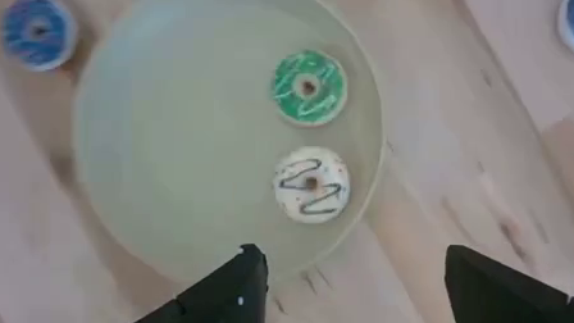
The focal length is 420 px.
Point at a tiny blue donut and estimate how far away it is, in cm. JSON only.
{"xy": [39, 27], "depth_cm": 27.1}
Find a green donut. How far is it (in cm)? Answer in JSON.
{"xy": [309, 86], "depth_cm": 26.1}
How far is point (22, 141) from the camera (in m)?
0.29
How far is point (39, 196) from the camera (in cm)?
29.0
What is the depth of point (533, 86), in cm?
27.4
